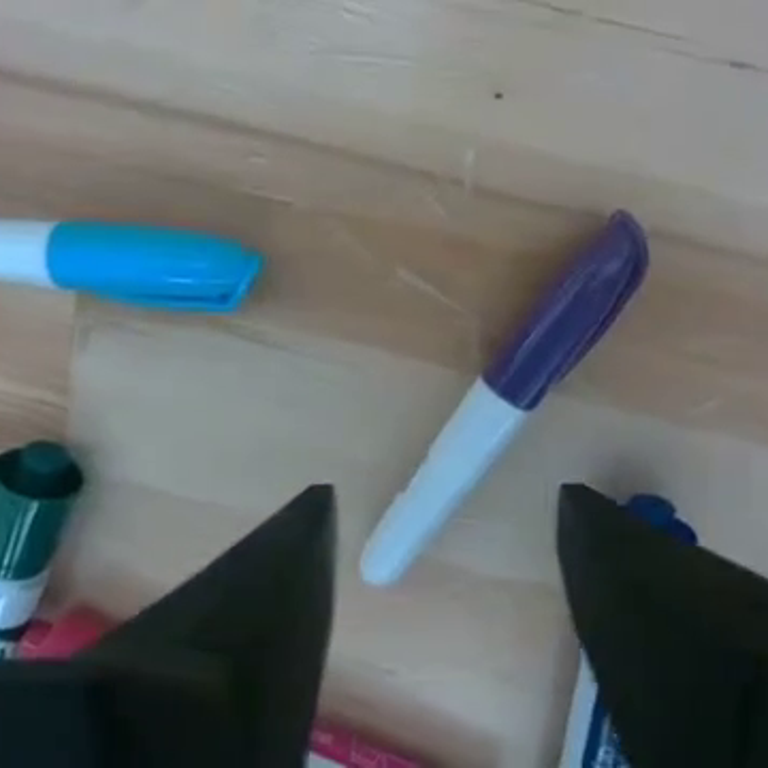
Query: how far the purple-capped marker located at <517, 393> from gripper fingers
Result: The gap is 3.0 cm.
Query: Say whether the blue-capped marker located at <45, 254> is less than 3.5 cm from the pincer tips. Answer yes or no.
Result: no
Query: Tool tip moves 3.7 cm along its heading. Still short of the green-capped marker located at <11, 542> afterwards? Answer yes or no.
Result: no
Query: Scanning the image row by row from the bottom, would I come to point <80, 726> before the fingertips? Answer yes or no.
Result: Yes.
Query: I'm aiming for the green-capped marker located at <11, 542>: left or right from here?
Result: The answer is left.
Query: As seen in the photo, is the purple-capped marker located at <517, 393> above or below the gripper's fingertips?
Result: In the photo, the purple-capped marker located at <517, 393> is above the gripper's fingertips.
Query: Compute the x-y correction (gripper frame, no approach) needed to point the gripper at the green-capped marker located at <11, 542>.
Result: The gripper should go 8.6 cm to the left and 2.4 cm down.
